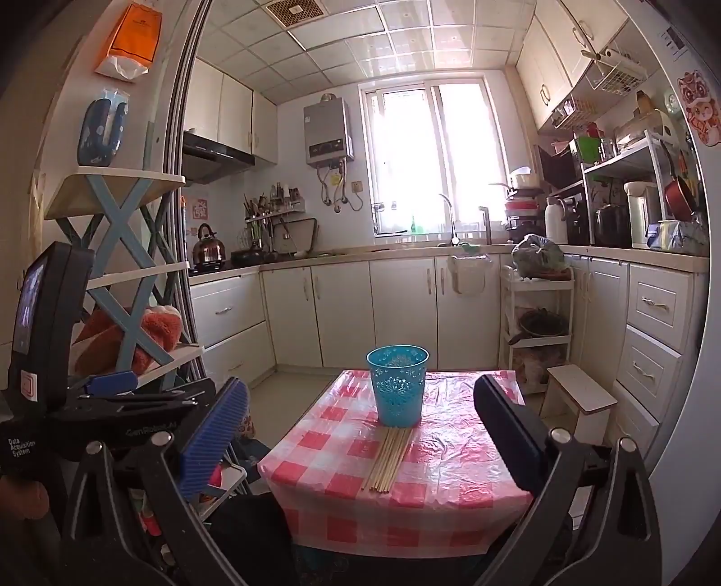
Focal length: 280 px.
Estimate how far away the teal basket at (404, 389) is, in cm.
59.8
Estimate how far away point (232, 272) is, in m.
1.50
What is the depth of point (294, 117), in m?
2.03
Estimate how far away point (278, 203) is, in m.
2.11
